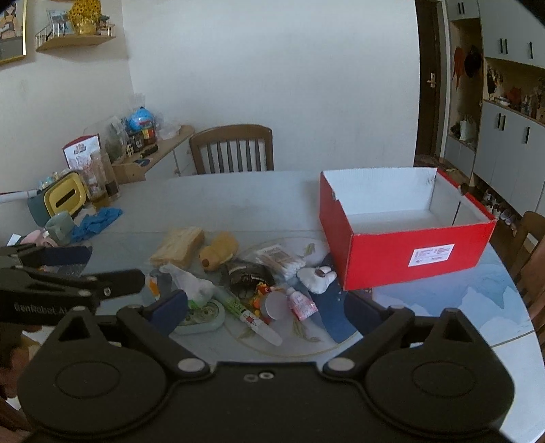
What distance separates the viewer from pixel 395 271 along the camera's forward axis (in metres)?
0.337

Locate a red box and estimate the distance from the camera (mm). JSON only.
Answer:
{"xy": [405, 252], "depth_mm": 312}

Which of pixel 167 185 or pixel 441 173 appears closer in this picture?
pixel 441 173

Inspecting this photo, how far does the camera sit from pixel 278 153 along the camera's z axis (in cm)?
135.9

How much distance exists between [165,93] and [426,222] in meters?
1.374

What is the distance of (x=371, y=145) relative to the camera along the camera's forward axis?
1270 millimetres

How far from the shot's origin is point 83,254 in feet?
0.688

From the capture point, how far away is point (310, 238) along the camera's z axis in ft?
1.554

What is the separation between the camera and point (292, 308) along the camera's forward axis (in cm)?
33.2

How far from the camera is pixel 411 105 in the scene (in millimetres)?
1095

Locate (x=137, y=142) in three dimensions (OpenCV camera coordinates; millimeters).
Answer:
(-642, -446, 1079)

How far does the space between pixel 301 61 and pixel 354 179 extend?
3.098ft

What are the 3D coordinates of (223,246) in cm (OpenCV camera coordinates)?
(-7.2, 2.2, 41.6)

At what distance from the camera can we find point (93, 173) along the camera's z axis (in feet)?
2.091

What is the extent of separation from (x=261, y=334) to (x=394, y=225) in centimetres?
34.8

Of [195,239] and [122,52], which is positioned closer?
[195,239]

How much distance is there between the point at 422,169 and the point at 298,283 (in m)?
0.354

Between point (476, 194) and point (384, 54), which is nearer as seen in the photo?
point (384, 54)
